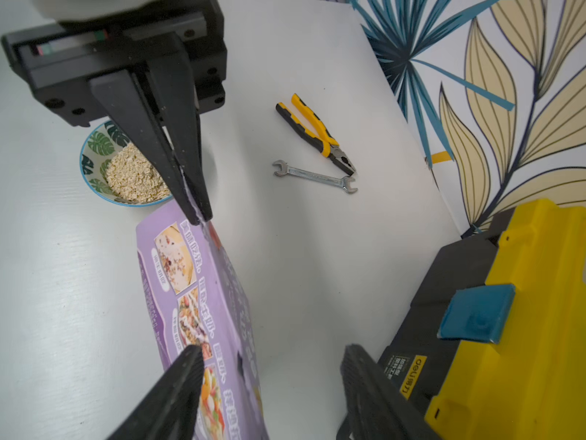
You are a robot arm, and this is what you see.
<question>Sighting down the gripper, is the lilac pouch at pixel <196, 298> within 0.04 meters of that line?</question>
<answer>Nope</answer>
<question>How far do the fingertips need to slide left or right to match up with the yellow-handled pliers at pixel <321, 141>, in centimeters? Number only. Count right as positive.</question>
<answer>8.0</answer>
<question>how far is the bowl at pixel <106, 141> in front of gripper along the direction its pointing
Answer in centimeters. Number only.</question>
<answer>25.1</answer>
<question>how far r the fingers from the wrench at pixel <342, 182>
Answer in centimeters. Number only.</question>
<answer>36.4</answer>
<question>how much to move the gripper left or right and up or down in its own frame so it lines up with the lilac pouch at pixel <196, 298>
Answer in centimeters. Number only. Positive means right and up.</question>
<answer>[-5.0, -2.7]</answer>
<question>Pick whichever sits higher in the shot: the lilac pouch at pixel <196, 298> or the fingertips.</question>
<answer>The lilac pouch at pixel <196, 298></answer>
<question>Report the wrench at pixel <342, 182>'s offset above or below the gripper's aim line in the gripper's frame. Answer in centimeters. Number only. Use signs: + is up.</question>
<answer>-5.2</answer>
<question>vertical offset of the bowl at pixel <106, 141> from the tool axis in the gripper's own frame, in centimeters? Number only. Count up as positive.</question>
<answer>2.8</answer>
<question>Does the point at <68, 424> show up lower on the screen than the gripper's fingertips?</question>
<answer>Yep</answer>
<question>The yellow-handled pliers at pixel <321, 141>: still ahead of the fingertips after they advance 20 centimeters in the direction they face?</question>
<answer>Yep</answer>
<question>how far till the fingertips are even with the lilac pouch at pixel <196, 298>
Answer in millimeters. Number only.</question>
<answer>58</answer>
